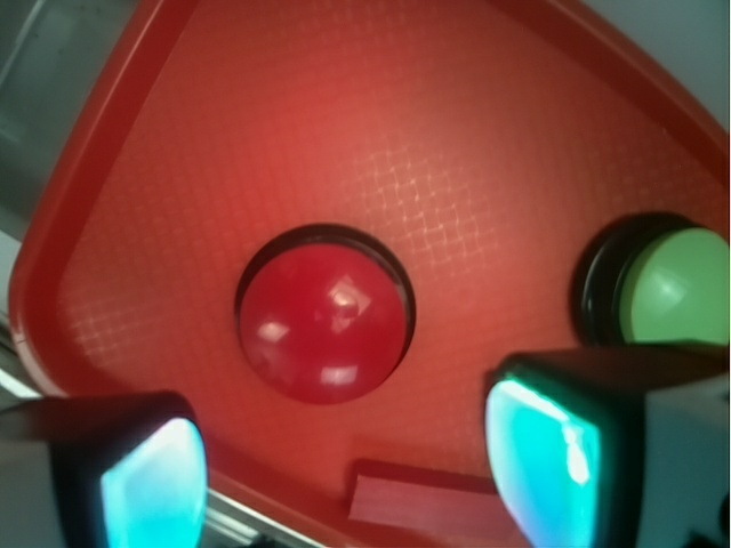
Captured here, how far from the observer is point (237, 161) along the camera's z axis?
0.602 feet

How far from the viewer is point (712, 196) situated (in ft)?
0.614

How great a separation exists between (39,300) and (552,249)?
10.41 inches

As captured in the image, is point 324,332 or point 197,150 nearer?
point 324,332

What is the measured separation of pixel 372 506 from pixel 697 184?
24.7 centimetres

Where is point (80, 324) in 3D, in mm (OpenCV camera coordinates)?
(-142, 24, 193)

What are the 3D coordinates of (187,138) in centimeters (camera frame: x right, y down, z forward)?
(-7.8, -6.9, 18.2)

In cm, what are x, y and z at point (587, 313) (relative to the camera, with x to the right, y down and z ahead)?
(11.8, 1.7, 18.0)

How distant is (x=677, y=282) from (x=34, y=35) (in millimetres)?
411

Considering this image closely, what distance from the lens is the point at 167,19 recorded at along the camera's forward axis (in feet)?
0.542

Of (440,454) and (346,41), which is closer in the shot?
(346,41)

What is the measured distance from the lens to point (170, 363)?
0.196 m

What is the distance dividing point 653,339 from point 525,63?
14.5 cm

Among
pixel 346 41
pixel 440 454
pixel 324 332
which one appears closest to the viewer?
pixel 324 332

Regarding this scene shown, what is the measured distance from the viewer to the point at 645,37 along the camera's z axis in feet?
0.597

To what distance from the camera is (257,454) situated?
0.203 m

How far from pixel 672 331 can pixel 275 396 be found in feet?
0.634

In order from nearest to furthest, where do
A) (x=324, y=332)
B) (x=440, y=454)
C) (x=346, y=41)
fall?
1. (x=324, y=332)
2. (x=346, y=41)
3. (x=440, y=454)

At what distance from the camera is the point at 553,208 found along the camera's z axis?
18.7cm

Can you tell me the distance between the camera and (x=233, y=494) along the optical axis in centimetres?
19.4

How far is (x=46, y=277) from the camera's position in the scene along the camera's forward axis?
0.182 m

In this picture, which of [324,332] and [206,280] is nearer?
[324,332]

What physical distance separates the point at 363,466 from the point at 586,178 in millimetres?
189
